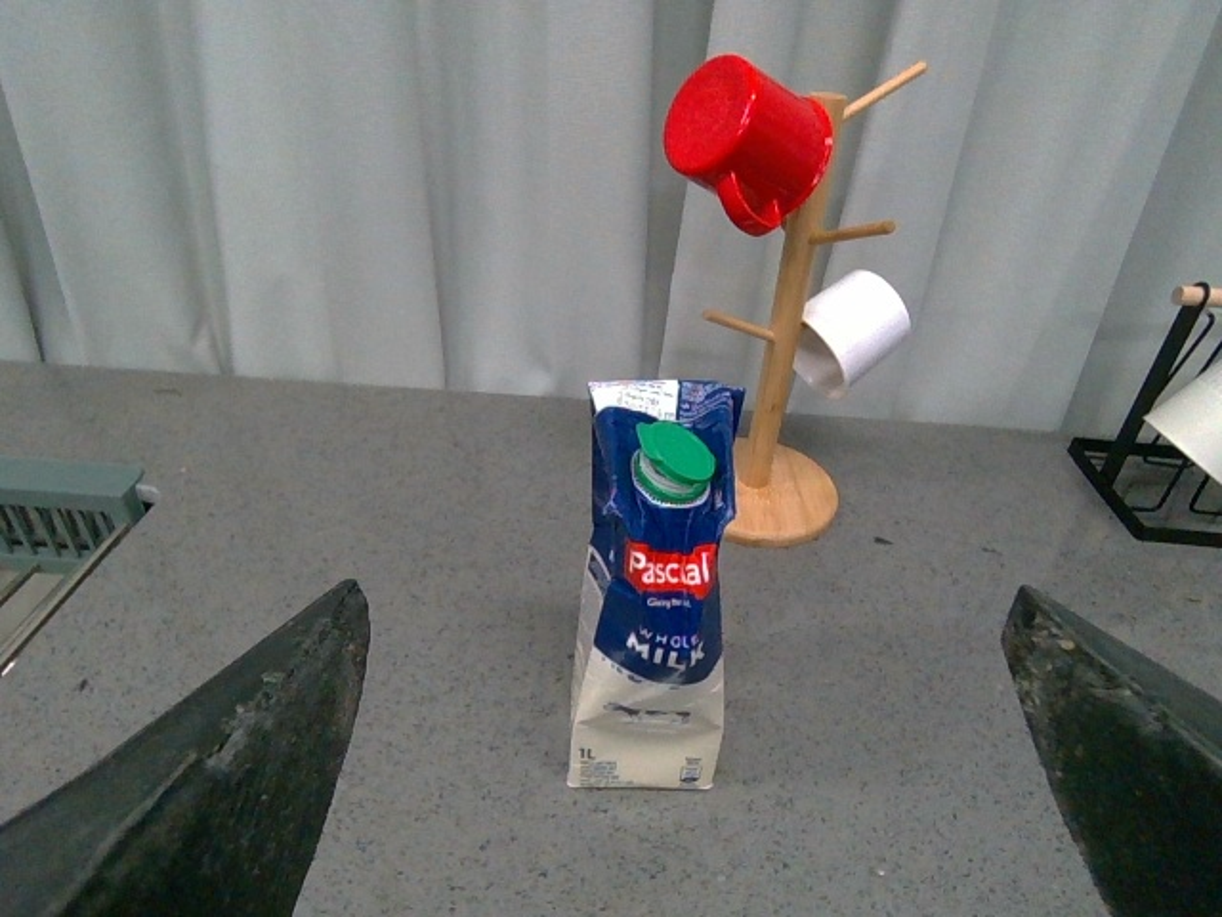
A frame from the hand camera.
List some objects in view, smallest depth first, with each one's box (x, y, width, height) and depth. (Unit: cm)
1. blue and white carton: [567, 380, 176, 409]; 31.8 cm
2. red mug: [663, 55, 169, 180]; 39.1 cm
3. white paper roll: [794, 271, 117, 126]; 51.6 cm
4. white paper roll: [1146, 363, 76, 118]; 54.4 cm
5. green dish rack: [0, 457, 149, 219]; 57.5 cm
6. wooden mug tree: [703, 61, 223, 485]; 58.6 cm
7. black metal rack: [1069, 283, 153, 263]; 63.8 cm

